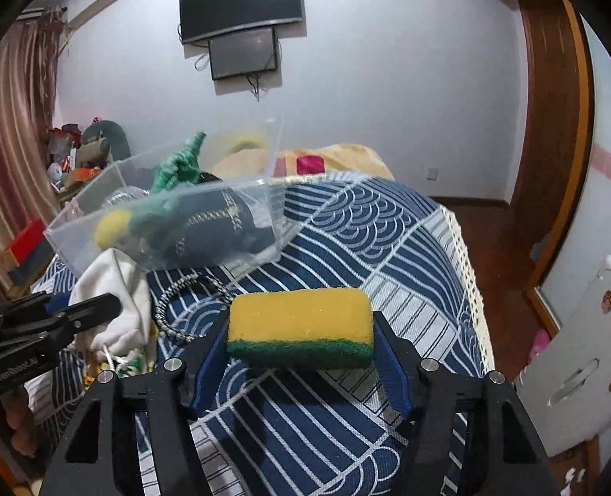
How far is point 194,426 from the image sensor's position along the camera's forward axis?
0.10 metres

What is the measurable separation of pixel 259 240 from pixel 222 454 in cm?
14.0

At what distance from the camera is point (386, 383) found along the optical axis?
81mm

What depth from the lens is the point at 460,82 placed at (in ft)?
3.74

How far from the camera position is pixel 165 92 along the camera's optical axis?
117.1 centimetres

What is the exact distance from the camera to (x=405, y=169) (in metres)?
1.56

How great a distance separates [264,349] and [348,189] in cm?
17.2

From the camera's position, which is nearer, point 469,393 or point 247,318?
point 469,393

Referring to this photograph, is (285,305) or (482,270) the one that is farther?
(482,270)

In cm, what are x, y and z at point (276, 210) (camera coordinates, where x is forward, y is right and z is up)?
(17.4, -2.0, 2.7)

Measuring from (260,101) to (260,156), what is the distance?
1294 millimetres

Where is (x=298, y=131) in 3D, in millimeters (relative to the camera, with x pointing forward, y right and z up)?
(1410, -41, 721)

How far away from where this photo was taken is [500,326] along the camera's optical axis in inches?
34.33

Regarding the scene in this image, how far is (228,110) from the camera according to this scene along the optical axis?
4.282 feet

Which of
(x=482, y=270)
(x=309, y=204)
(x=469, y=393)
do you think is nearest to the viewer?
(x=469, y=393)

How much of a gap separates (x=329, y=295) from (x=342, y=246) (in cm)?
7.8

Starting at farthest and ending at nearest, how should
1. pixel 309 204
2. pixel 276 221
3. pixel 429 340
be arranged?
1. pixel 309 204
2. pixel 276 221
3. pixel 429 340

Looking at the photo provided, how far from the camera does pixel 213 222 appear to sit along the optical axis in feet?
0.51

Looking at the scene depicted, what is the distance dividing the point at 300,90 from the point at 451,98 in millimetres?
1013

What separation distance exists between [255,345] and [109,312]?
114 millimetres

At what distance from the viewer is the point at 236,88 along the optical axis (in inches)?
48.13

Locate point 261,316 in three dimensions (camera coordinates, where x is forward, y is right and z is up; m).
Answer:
(0.102, -0.019, -0.029)

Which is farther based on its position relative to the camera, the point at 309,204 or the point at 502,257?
the point at 502,257
